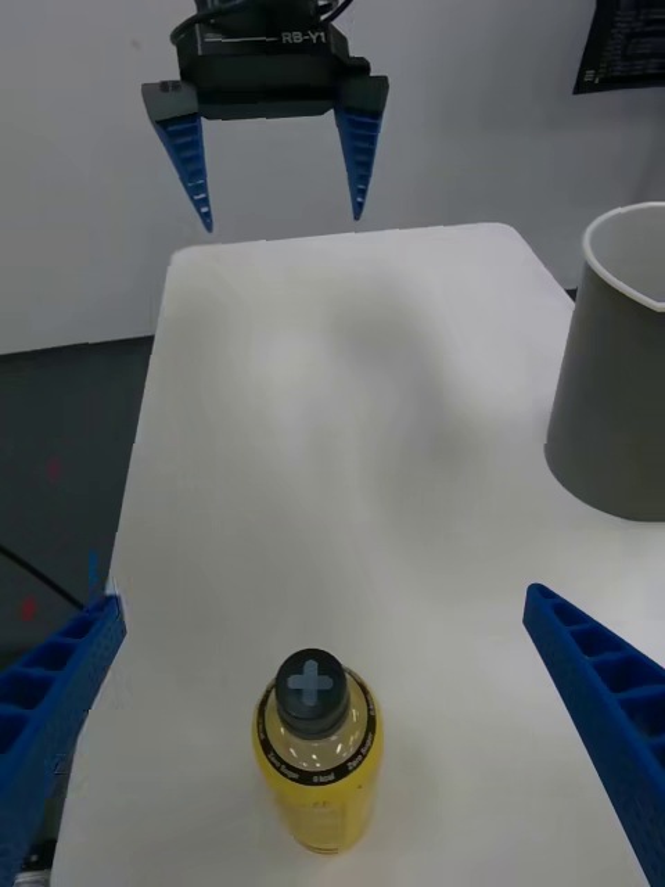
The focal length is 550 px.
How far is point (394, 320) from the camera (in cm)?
77.7
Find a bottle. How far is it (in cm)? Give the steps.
Pixel: (319, 740)
Edges: (255, 751), (381, 751)
Size in pixels = 381 - 255 = 126 px
Actual size: about 5.7 cm
Depth = focal length * actual size / size in pixels = 550 * 5.7 / 126 = 24.9 cm
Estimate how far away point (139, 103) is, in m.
1.50
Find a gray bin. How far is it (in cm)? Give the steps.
Pixel: (606, 433)
Edges: (605, 215), (605, 510)
Size in pixels = 510 - 215 = 295 px
Actual size: about 26.9 cm
Depth = focal length * actual size / size in pixels = 550 * 26.9 / 295 = 50.2 cm
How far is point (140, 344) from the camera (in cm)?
206.7
